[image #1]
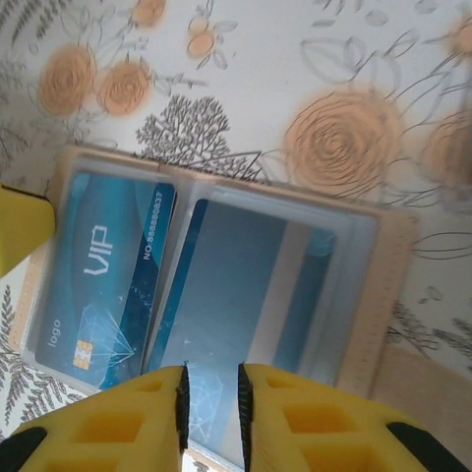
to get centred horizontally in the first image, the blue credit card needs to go right.
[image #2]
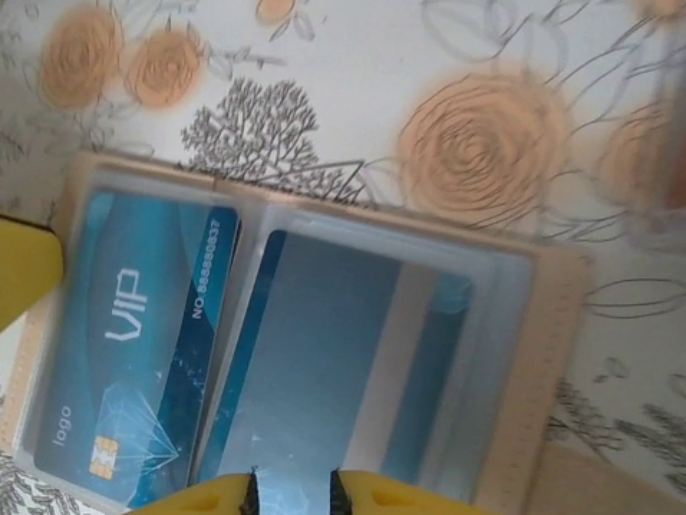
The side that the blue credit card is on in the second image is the left.
